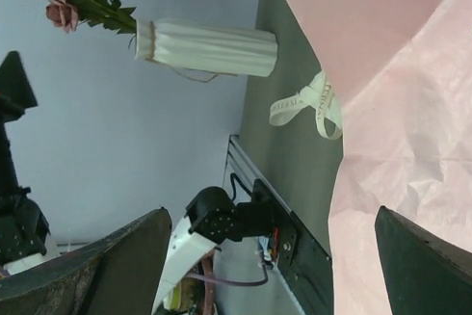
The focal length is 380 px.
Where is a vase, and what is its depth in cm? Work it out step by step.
Location: (176, 43)
Edge pixels: (136, 39), (276, 57)
Size in the image = √((276 − 136)² + (57 − 39)²) = 141 px
Real size ≈ 23.6 cm
Distance from the camera = focal length × real size / size in the image = 380 × 23.6 / 141 = 63.6 cm
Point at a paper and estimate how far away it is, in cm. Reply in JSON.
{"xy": [450, 147], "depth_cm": 34.0}
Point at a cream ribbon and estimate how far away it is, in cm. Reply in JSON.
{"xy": [324, 94], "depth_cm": 49.2}
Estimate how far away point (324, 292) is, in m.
0.53
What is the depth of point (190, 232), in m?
0.60
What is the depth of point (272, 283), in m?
0.70
